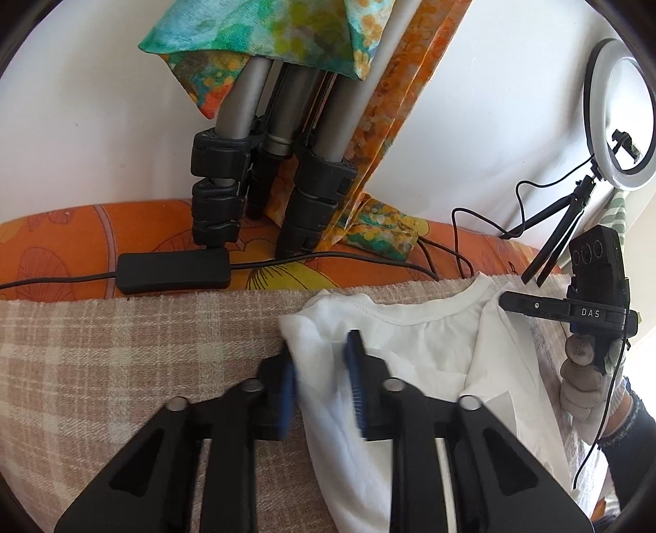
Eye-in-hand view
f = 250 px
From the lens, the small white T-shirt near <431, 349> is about 14.6 cm away.
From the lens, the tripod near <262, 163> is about 13.0 cm away.
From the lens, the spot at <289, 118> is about 9.4 cm away.
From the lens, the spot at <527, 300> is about 17.6 cm away.
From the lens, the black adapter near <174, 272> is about 11.9 cm away.
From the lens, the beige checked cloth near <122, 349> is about 9.0 cm away.
